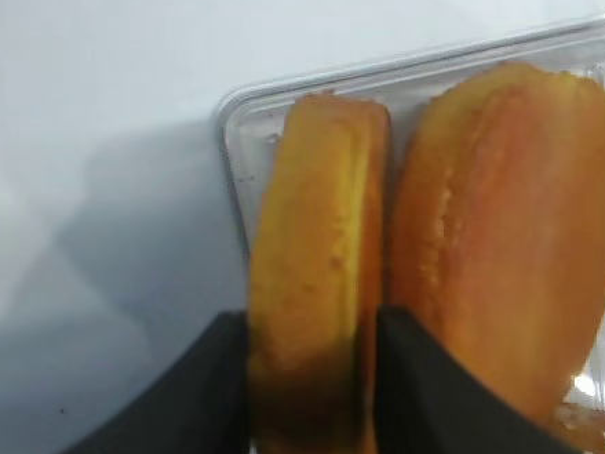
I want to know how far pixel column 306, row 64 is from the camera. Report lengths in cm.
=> 19.2 cm.
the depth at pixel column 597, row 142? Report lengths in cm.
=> 15.8 cm.
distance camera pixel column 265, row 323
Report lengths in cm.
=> 11.3 cm.
